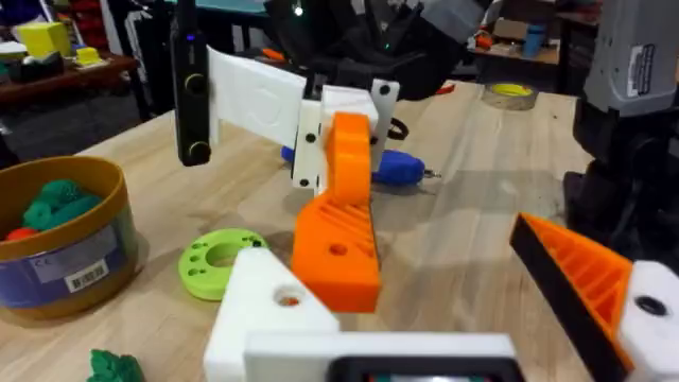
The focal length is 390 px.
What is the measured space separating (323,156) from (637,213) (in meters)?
0.330

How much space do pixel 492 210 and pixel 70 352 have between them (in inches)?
18.22

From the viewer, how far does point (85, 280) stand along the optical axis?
329 millimetres

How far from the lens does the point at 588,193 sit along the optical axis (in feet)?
1.374

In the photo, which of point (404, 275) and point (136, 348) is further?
point (404, 275)

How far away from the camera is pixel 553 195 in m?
0.519

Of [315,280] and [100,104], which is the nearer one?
[315,280]

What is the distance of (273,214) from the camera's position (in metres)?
0.475

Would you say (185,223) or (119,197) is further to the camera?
(185,223)

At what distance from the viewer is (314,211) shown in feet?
0.648

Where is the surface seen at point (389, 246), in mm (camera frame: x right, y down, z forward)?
(59, 57, 428)

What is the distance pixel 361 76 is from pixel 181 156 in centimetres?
18.5

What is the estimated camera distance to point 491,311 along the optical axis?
355mm

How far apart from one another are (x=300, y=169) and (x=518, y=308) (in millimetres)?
242

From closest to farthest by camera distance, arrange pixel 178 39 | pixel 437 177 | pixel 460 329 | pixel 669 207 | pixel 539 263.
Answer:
1. pixel 539 263
2. pixel 178 39
3. pixel 460 329
4. pixel 669 207
5. pixel 437 177

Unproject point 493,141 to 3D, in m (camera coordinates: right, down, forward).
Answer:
(0.266, -0.090, 0.653)

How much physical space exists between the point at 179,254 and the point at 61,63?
1278 millimetres

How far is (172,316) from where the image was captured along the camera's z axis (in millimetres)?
347

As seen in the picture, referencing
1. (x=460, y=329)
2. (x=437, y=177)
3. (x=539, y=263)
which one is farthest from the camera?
(x=437, y=177)

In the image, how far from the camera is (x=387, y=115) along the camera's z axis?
0.895 ft

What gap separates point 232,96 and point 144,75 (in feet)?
7.057

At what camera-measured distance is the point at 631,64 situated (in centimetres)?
32.0

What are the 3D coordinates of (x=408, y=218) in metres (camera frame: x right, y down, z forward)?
(0.089, 0.028, 0.474)
